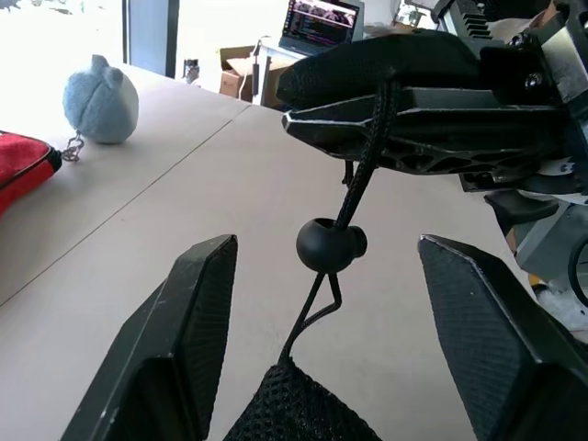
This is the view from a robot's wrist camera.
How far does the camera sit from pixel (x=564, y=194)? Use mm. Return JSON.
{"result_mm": 123}
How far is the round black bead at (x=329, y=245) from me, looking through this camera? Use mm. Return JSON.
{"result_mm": 100}
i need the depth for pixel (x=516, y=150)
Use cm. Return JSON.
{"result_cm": 11}
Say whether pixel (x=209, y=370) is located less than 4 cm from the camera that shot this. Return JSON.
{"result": false}
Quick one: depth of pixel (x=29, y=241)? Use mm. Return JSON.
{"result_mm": 267}
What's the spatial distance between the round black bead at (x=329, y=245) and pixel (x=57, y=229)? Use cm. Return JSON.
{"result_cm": 27}
